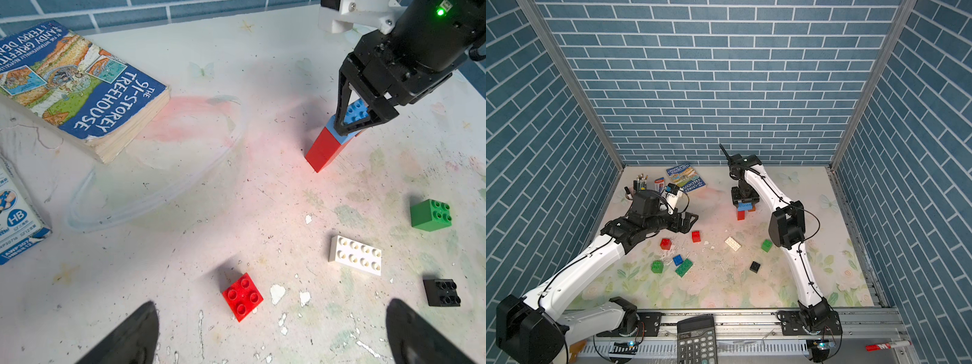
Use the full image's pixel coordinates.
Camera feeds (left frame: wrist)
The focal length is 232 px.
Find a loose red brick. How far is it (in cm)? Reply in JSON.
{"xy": [243, 295], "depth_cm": 23.8}
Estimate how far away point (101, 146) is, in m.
0.27
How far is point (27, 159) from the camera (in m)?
0.28
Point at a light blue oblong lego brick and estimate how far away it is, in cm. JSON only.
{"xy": [354, 113], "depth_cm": 25.2}
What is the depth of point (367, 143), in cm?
40.2
